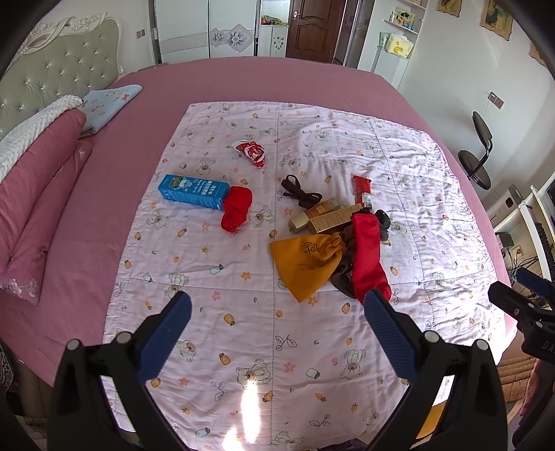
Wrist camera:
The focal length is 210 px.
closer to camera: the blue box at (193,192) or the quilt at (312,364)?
Looks like the quilt.
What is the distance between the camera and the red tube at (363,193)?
Roughly 488 mm from the viewpoint.
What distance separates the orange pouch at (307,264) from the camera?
Roughly 397 mm from the viewpoint.
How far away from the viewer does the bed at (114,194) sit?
Looks like 477 mm.
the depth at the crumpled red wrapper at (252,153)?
Approximately 529 mm.
